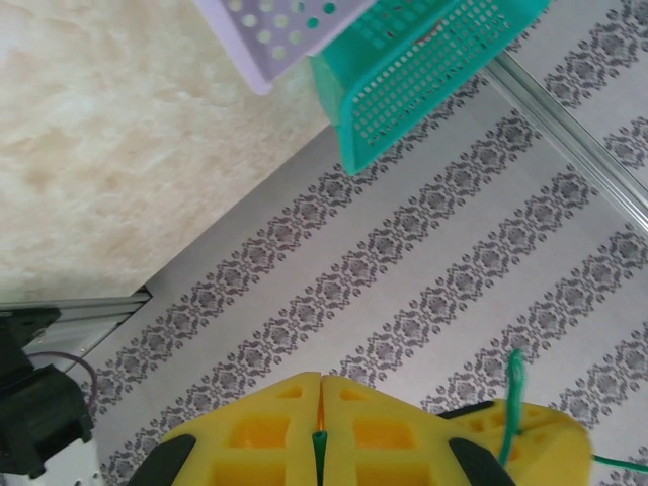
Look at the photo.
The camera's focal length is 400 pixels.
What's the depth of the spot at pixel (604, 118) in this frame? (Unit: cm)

About 60.3 cm from the camera.

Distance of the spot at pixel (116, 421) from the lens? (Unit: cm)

Close to 69.5 cm.

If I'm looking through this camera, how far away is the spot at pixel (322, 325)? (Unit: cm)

Roughly 68.5 cm from the viewpoint.

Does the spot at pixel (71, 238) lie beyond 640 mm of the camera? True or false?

false

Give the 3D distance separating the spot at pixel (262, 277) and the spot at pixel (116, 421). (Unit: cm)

Close to 36.2 cm.

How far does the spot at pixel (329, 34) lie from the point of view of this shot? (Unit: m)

0.259 m, roughly.

